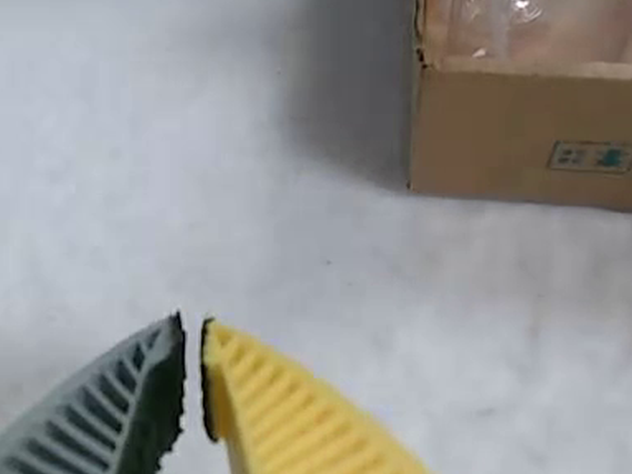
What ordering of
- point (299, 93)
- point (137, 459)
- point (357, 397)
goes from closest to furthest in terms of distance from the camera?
point (137, 459) < point (357, 397) < point (299, 93)

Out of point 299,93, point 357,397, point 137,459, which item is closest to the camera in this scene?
point 137,459

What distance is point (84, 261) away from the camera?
0.206 meters

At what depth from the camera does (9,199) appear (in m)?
0.216

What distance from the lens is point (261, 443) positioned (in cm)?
10.3

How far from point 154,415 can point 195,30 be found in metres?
0.165

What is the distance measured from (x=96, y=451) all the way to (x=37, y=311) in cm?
11.5

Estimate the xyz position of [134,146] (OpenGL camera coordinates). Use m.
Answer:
(-0.056, 0.028, -0.223)

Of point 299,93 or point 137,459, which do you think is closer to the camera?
point 137,459

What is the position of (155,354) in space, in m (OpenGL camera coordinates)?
(-0.026, -0.019, -0.119)

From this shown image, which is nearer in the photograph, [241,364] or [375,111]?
[241,364]

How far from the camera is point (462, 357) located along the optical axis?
0.191 m

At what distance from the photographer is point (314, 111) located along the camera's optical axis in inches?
8.96

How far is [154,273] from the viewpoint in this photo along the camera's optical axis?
8.02 inches

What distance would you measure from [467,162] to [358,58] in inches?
2.46

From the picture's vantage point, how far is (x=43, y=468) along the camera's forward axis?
91mm

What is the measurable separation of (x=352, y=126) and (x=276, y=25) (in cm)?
4.8

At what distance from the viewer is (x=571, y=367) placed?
0.623 ft

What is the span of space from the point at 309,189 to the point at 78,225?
6.8cm

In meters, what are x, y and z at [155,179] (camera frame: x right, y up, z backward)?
(-0.048, 0.017, -0.218)

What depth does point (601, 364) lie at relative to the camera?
0.625 ft

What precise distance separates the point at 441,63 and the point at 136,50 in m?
0.119

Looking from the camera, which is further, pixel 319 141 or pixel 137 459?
pixel 319 141
